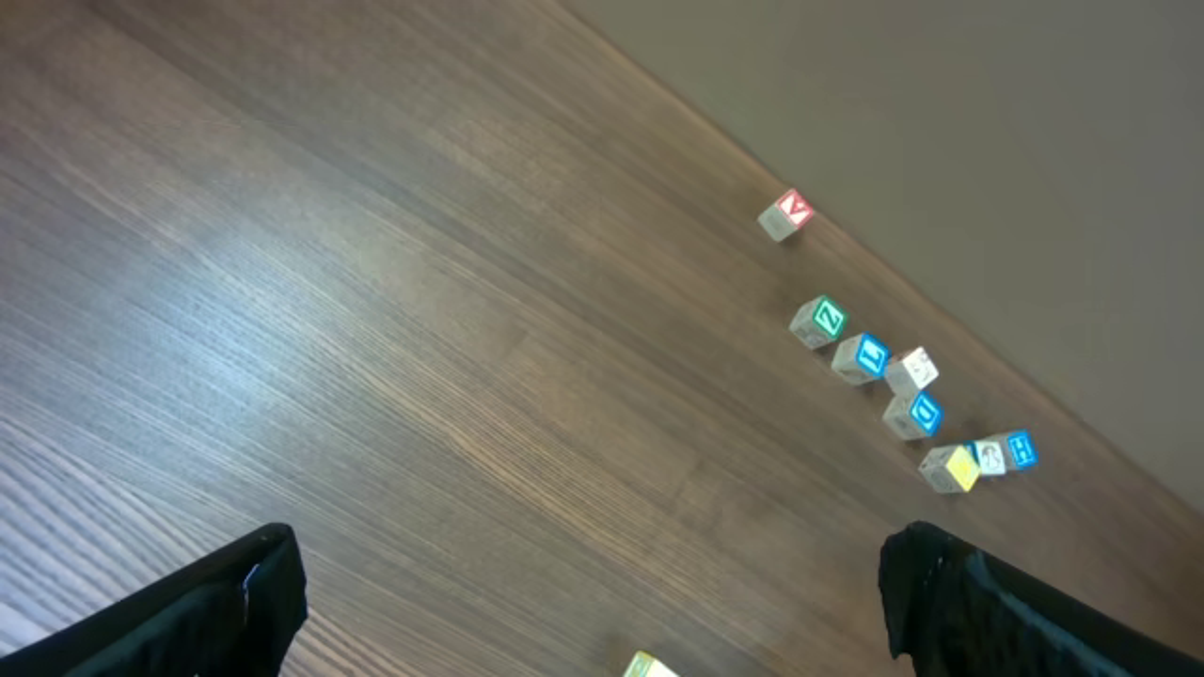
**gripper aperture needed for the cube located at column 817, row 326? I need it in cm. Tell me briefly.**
Something like 4.2 cm.

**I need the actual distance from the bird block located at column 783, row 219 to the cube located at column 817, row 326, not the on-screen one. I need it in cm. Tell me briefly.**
Somewhere around 10.0 cm.

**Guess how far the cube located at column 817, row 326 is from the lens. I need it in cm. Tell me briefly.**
Roughly 51.4 cm.

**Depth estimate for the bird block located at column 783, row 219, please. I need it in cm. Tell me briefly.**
Roughly 53.8 cm from the viewpoint.

